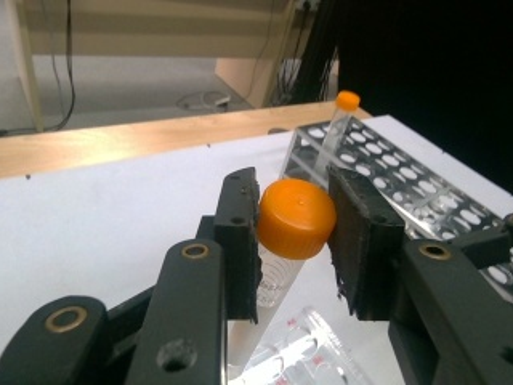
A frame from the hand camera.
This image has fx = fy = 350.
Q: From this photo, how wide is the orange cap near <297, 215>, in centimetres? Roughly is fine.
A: 2 centimetres.
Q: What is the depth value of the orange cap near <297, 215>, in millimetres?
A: 98 millimetres.
